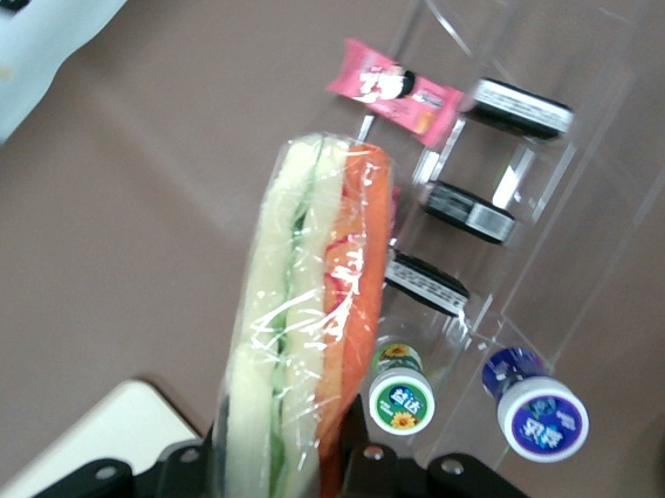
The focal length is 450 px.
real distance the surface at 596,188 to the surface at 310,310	47.1 cm.
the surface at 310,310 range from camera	13.0 cm.
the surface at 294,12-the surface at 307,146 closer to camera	The surface at 307,146.
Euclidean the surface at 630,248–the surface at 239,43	49.0 cm.
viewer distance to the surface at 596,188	49.0 cm.
